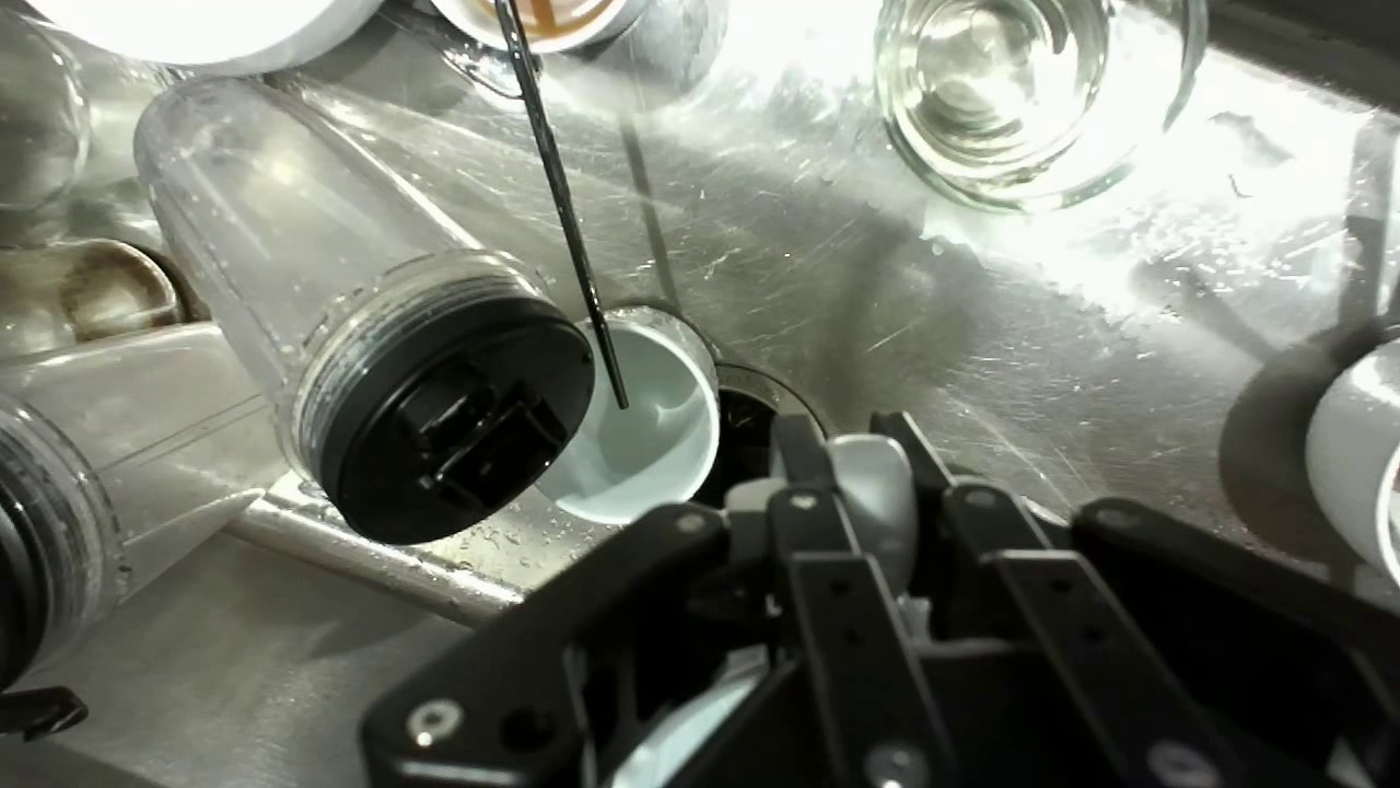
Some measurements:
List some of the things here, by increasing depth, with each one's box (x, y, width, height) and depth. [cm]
1. clear plastic bottle: [137, 80, 456, 463]; 22.8 cm
2. black stick: [494, 0, 135, 409]; 27.4 cm
3. clear plastic bottle: [0, 324, 285, 361]; 27.9 cm
4. white cup: [1306, 341, 94, 242]; 31.9 cm
5. clear glass cup: [876, 0, 332, 210]; 31.9 cm
6. clear glass cup: [0, 8, 91, 202]; 36.1 cm
7. white cup: [536, 308, 184, 216]; 36.9 cm
8. clear glass cup: [0, 239, 187, 121]; 38.4 cm

